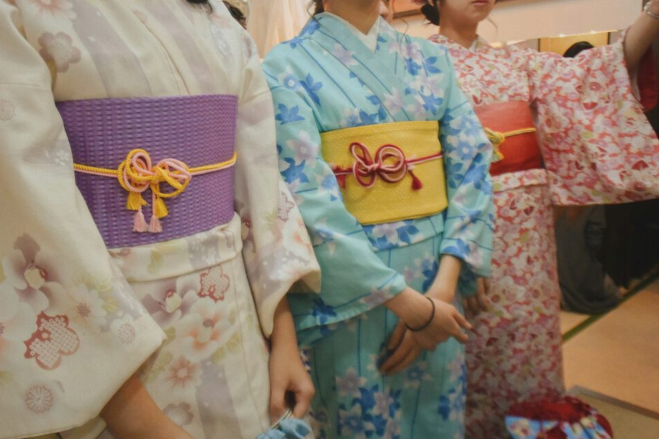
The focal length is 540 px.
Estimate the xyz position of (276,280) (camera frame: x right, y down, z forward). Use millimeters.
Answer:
(-88, 101, 897)

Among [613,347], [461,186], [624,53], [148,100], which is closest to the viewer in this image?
[148,100]

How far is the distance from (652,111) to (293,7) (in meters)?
2.06

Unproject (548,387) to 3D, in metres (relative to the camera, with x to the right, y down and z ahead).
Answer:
(0.71, 0.55, 1.75)

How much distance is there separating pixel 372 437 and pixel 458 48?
120cm

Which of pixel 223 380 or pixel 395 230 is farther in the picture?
pixel 395 230

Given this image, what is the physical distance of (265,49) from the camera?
2654 millimetres

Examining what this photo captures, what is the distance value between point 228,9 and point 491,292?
1.13 meters

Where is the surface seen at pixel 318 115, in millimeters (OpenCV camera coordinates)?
(-22, -212, 1101)

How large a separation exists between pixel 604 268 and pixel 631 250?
35 centimetres

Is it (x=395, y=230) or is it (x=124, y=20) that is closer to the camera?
(x=124, y=20)

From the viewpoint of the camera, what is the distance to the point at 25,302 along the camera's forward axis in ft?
2.22

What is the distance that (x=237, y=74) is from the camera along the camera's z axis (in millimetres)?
892

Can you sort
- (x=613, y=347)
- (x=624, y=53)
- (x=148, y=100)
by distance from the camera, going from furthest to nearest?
(x=613, y=347)
(x=624, y=53)
(x=148, y=100)

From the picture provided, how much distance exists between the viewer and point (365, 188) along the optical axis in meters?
1.14

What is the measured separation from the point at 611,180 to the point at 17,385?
5.62 feet

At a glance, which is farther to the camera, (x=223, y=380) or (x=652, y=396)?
(x=652, y=396)

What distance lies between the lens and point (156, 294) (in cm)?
76

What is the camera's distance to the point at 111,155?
737 millimetres

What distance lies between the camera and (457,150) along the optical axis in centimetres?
127

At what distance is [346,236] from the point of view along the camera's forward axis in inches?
41.3

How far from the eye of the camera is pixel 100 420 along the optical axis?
726 millimetres

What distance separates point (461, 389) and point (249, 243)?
2.25 ft
